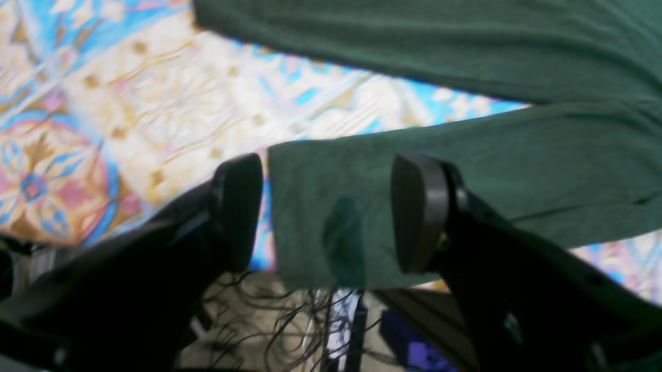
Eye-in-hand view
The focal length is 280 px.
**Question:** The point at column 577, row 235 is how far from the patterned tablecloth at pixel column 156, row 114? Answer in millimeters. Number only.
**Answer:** 309

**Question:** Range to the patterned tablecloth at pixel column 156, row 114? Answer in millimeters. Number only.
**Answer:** 177

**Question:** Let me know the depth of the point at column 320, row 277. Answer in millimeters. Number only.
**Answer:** 184

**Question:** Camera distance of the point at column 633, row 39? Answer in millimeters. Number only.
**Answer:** 240

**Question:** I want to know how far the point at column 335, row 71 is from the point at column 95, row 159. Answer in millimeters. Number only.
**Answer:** 163

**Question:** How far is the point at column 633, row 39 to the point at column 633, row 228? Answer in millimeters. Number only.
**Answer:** 166

